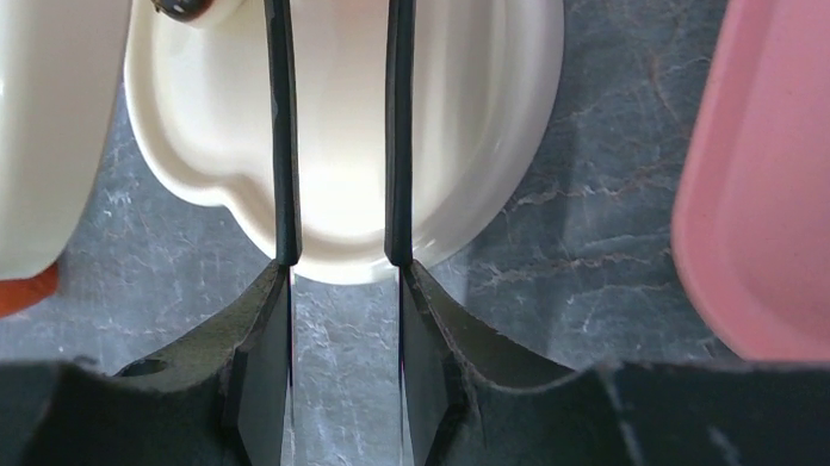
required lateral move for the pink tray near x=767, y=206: Right.
